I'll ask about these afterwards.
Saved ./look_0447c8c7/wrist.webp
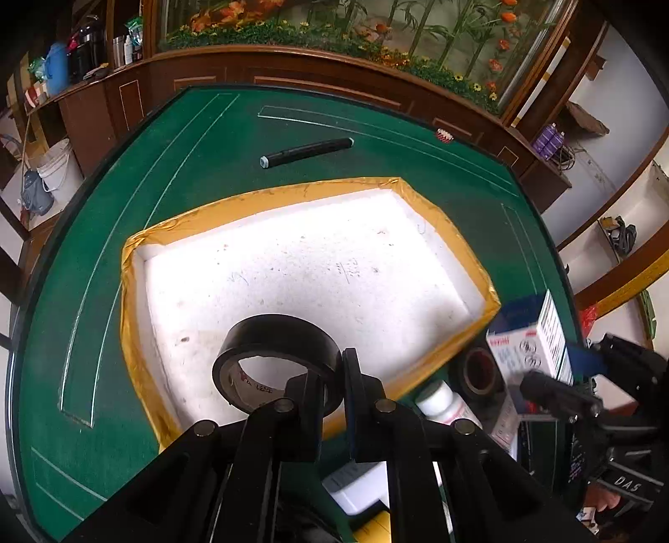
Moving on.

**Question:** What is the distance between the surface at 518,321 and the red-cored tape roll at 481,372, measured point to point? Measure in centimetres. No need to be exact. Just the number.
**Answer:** 14

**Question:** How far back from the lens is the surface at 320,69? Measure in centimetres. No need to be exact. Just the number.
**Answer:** 80

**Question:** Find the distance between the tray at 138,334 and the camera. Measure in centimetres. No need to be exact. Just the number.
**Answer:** 14

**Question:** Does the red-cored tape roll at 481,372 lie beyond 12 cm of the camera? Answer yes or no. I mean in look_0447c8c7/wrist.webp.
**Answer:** Yes.

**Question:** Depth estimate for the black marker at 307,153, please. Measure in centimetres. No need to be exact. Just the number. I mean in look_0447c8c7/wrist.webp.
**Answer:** 30

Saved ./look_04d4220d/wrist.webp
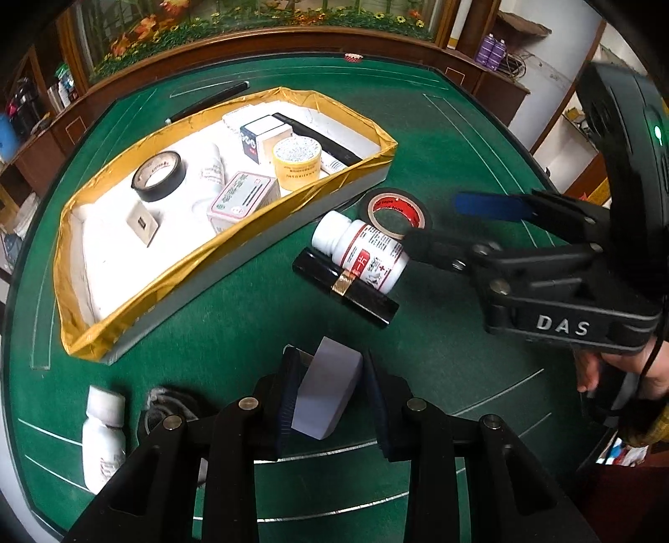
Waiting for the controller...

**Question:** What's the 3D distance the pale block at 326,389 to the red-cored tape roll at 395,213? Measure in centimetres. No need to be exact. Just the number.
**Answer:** 16

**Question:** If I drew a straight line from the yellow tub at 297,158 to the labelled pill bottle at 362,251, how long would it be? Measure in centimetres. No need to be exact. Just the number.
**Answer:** 9

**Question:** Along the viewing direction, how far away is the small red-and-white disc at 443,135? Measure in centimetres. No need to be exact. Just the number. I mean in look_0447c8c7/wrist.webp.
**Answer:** 44

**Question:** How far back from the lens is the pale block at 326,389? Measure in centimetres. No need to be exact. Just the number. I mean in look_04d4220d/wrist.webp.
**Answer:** 10

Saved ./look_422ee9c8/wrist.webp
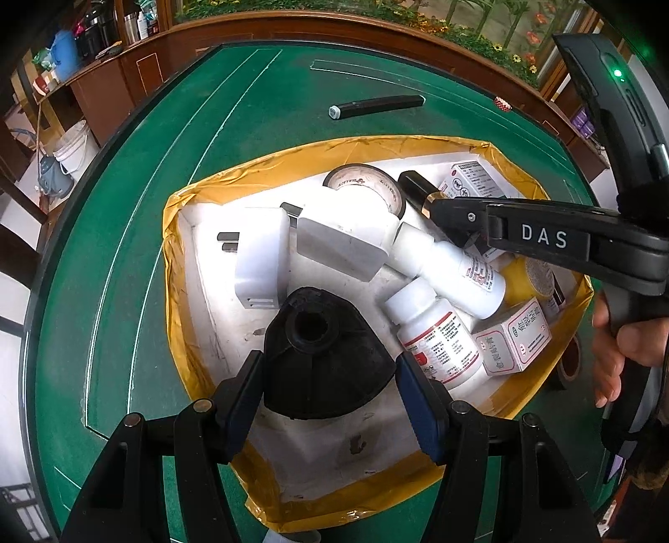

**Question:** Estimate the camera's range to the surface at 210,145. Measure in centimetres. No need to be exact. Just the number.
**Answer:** 19

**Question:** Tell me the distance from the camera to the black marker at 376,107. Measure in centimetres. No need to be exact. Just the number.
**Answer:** 23

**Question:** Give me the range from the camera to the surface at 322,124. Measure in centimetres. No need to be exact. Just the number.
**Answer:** 22

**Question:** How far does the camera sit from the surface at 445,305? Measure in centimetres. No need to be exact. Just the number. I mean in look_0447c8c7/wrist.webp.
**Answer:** 24

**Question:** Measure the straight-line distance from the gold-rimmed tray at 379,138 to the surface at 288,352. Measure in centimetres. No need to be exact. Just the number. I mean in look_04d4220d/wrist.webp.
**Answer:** 19

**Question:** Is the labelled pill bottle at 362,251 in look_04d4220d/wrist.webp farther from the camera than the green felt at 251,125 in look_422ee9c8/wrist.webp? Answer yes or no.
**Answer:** No.

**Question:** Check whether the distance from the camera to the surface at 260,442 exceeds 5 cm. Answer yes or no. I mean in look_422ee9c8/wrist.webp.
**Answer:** Yes.

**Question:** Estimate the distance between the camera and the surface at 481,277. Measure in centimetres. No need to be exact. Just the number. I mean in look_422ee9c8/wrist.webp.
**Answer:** 14

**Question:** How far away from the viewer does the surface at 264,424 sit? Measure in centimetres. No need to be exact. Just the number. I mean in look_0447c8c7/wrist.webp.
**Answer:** 7

